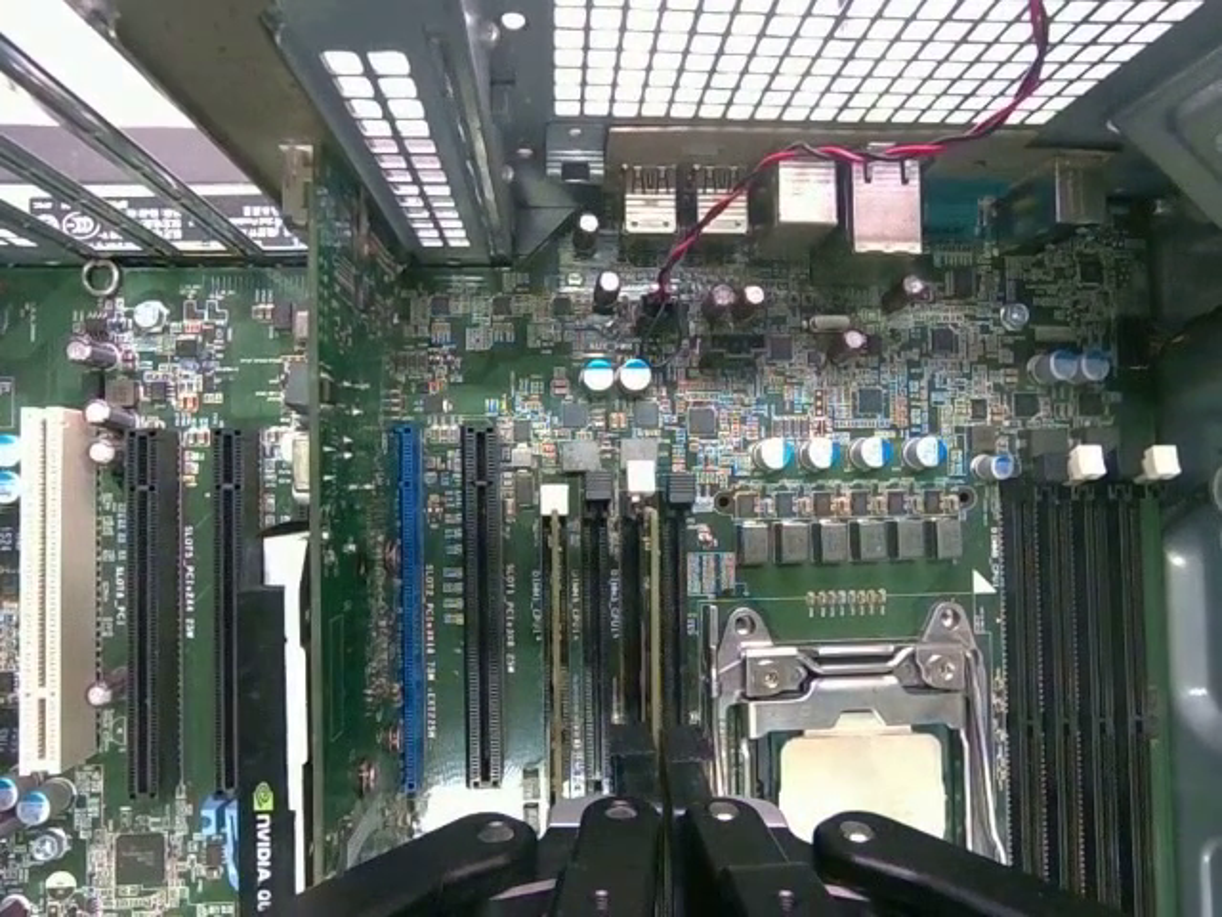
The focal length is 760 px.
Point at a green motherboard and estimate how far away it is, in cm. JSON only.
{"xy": [860, 383], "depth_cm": 20.4}
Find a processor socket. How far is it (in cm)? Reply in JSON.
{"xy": [860, 747], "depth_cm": 19.4}
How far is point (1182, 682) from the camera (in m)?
0.205
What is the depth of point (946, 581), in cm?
20.3
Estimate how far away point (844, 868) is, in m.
0.090
